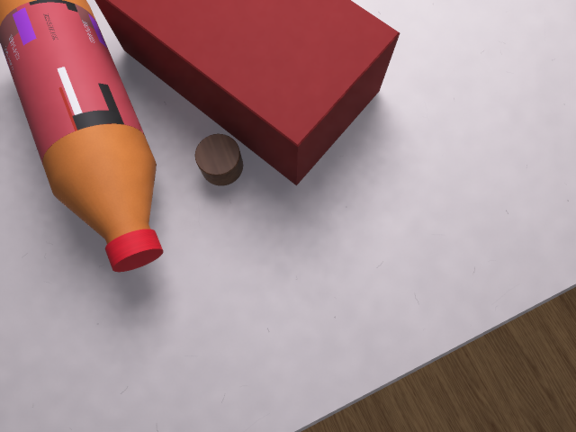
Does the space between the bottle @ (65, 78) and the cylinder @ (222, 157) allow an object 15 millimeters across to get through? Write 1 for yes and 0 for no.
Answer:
1
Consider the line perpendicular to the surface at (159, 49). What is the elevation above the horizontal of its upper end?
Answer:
0 degrees
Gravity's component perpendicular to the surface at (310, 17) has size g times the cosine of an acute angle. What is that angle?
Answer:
0 degrees
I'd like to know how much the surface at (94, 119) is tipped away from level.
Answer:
23 degrees
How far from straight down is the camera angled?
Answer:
15 degrees
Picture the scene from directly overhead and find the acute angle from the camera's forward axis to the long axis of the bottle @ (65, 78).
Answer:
24 degrees
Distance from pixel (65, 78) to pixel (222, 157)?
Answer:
101 millimeters
